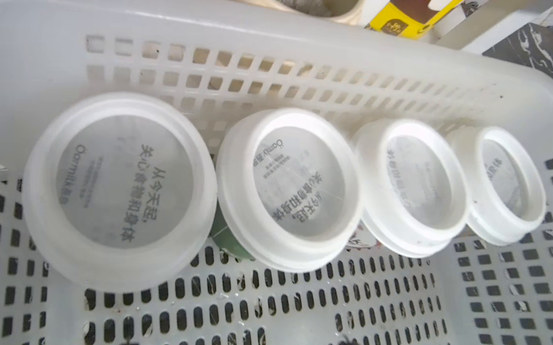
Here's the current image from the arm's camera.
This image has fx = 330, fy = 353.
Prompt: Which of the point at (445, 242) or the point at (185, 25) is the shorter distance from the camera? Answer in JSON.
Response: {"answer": "point at (185, 25)"}

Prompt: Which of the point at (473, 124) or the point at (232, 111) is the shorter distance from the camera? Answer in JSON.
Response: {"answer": "point at (232, 111)"}

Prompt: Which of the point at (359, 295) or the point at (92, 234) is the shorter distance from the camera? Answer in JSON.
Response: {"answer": "point at (92, 234)"}

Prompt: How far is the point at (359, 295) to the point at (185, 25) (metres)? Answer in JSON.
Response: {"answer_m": 0.196}

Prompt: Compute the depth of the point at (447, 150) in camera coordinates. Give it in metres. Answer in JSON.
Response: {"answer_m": 0.194}

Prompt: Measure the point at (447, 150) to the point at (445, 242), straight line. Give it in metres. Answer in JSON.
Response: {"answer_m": 0.049}

